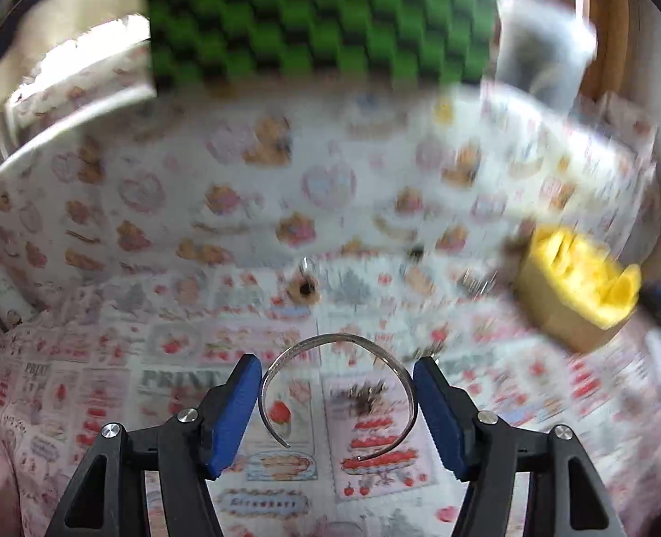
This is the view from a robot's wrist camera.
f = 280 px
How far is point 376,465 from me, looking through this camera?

0.115 m

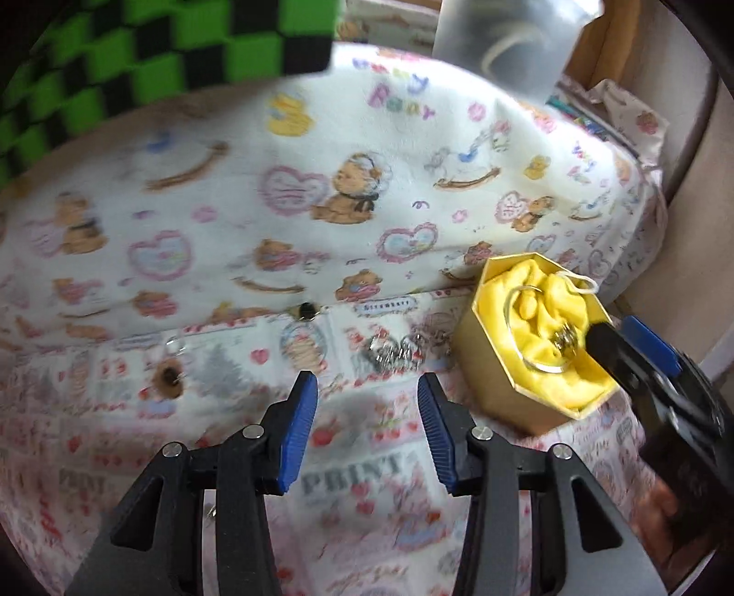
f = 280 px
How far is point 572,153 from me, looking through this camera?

0.113 m

